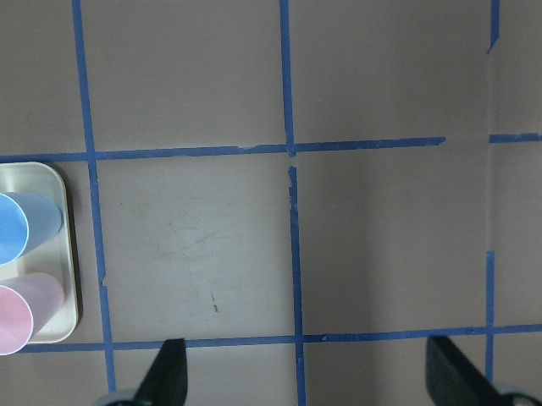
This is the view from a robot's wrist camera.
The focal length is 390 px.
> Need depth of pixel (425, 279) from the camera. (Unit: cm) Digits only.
49.0
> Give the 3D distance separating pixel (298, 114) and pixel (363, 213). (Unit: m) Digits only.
0.144
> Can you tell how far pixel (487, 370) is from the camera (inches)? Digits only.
19.8
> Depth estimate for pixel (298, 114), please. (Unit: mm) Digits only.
468
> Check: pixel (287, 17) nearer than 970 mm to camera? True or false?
True.
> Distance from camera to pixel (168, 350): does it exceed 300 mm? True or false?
False.
